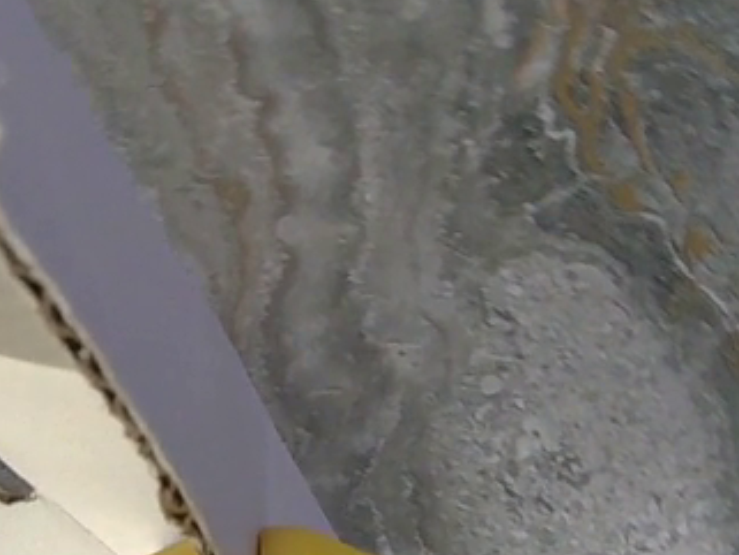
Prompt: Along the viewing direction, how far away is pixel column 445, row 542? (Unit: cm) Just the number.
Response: 17.5

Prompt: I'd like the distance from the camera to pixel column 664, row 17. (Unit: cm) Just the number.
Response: 18.9

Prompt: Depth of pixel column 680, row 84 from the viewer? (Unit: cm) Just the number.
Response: 18.6

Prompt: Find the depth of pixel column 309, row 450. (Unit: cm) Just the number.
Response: 18.0

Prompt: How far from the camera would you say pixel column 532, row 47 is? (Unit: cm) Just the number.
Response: 19.0

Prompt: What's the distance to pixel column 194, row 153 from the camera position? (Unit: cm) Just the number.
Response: 19.4

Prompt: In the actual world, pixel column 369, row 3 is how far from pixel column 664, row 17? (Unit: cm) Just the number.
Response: 6.0

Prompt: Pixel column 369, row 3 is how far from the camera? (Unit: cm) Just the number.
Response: 19.6

